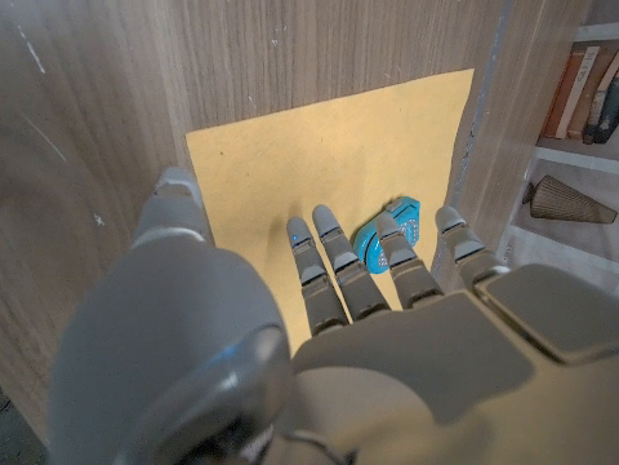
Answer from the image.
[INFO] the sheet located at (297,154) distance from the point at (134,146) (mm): 103
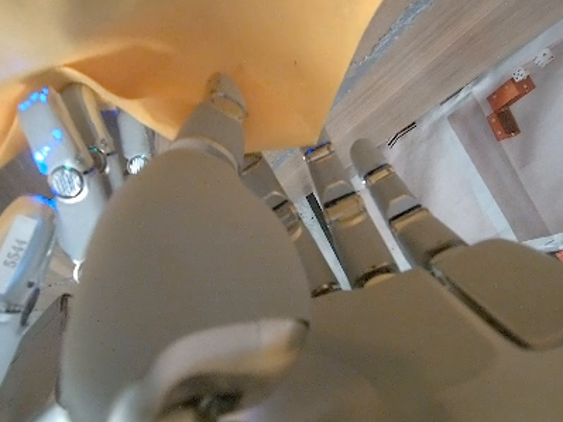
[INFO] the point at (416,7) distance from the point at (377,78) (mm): 73
